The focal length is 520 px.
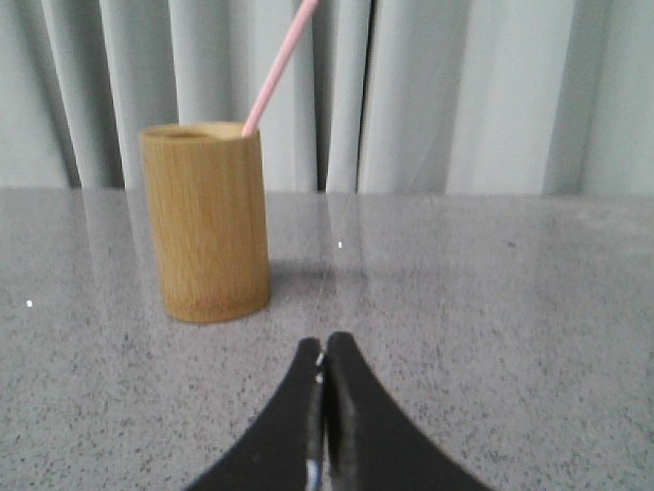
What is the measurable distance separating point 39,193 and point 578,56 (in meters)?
0.70

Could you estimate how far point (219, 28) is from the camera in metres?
0.66

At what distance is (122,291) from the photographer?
1.353 ft

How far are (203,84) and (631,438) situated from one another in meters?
0.60

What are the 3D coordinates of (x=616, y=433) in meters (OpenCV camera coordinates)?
(0.139, 0.090, 0.256)

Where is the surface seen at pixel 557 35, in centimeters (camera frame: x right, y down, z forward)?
(26.2, -23.9, 59.5)

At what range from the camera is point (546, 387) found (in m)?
0.29

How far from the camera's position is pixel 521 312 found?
37.2 centimetres

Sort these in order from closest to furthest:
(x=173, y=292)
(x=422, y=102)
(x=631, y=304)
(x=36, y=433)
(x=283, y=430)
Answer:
(x=283, y=430) < (x=36, y=433) < (x=173, y=292) < (x=631, y=304) < (x=422, y=102)

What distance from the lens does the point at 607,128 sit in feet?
2.17

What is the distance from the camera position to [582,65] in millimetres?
621

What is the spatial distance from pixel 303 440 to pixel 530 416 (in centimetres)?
22.9

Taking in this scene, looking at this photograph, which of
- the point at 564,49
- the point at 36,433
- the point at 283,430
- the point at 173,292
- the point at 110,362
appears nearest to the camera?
the point at 283,430

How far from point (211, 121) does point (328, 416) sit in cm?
64.8

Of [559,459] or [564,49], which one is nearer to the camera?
[559,459]

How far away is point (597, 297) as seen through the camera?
39.4 centimetres

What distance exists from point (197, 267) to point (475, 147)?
0.47 metres

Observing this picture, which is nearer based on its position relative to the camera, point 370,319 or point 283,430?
point 283,430

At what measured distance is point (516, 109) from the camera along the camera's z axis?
644 millimetres

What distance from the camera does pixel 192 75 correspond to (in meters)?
0.66

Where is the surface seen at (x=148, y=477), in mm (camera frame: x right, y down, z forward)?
(-79, 102, 234)

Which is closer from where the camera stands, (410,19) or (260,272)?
(260,272)

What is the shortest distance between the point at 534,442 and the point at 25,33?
0.74 metres
